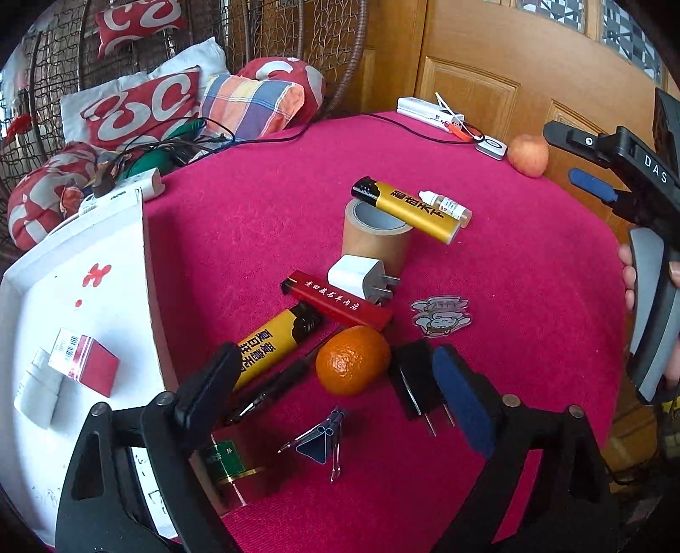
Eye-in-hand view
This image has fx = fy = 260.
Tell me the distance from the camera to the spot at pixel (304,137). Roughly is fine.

382 mm

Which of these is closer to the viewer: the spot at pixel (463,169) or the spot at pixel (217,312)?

The spot at pixel (217,312)

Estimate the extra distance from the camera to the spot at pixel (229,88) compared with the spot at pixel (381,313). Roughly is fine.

279 mm

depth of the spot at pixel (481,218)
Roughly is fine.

264 mm

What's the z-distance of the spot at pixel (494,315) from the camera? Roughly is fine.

181 mm

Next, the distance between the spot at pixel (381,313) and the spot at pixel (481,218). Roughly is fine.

200 mm

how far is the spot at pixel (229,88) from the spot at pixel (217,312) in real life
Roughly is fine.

537 mm

